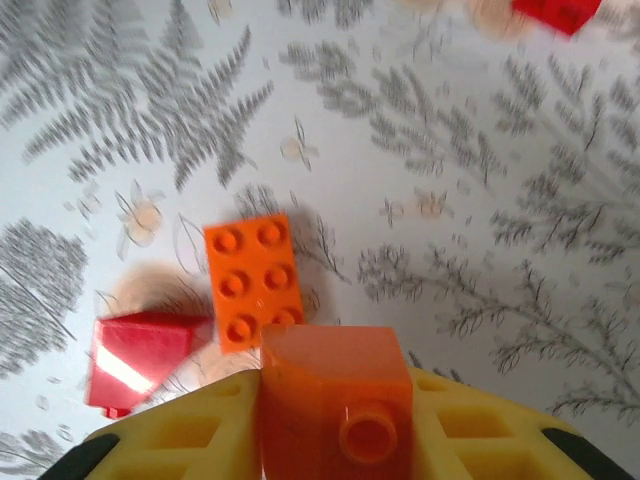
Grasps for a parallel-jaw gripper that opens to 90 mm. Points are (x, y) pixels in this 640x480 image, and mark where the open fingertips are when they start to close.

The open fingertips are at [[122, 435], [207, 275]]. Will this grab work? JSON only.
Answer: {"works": true}

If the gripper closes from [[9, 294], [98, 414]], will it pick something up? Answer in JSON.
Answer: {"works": false, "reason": "slips"}

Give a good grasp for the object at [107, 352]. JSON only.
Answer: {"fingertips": [[129, 282], [189, 407]]}

